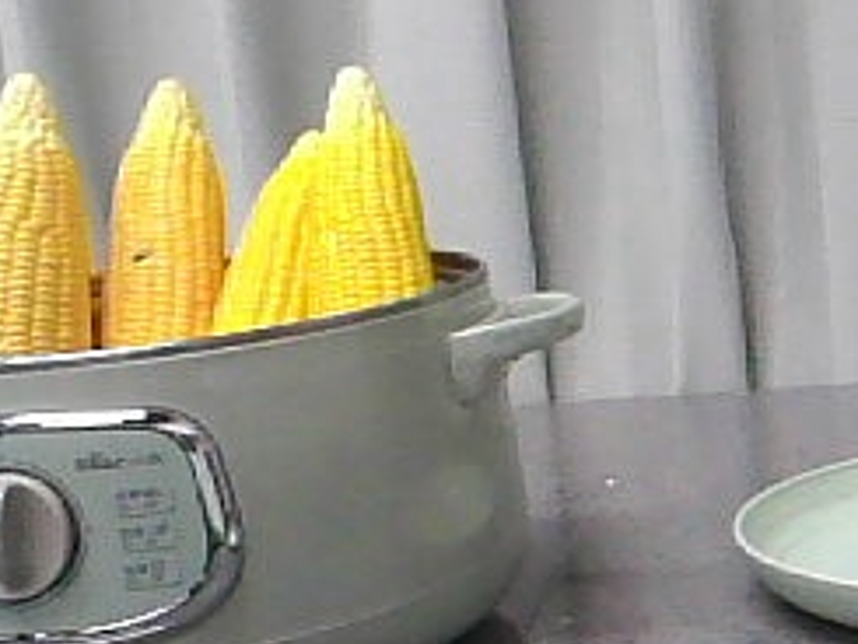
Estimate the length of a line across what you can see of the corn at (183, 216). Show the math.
Real size ≈ 4.3 cm
Edges: (112, 210), (223, 220)
Apparent size = √((223 - 112)² + (220 - 210)²) = 111 px
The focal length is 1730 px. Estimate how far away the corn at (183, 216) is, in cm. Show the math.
Distance = focal length · real size / apparent size = 1730 · 4.3 / 111 = 67.0 cm
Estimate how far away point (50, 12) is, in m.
1.033
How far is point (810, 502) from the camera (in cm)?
71.7
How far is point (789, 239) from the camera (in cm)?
105.3
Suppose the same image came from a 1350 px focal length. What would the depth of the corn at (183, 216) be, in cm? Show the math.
Distance = focal length · real size / apparent size = 1350 · 4.3 / 111 = 52.3 cm
